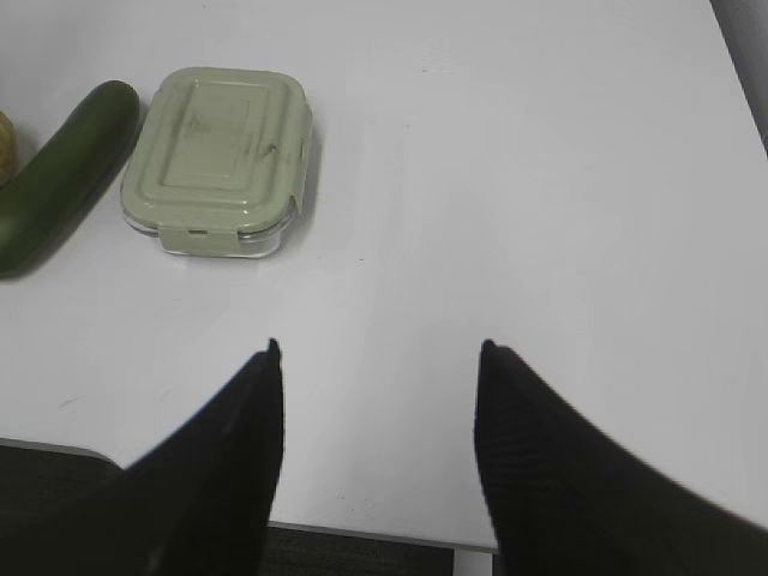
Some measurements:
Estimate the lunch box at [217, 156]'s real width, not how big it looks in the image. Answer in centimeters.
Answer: 10.6 cm
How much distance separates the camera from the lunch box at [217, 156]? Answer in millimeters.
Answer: 363 mm
